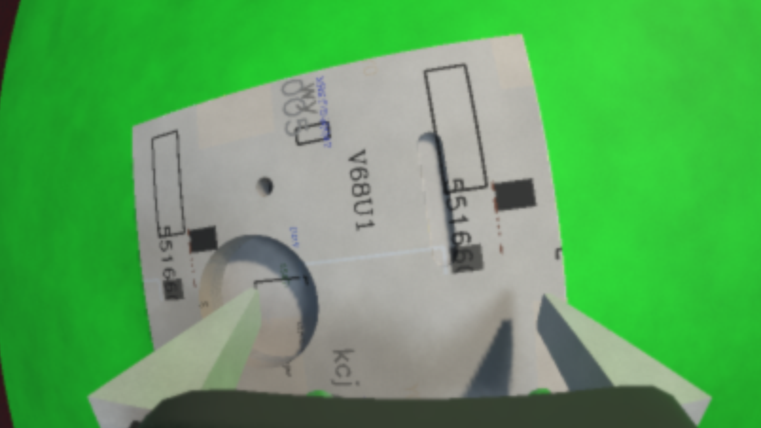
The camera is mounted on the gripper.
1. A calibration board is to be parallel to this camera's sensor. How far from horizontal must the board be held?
approx. 12 degrees
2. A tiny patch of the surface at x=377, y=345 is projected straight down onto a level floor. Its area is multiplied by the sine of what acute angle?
approx. 90 degrees
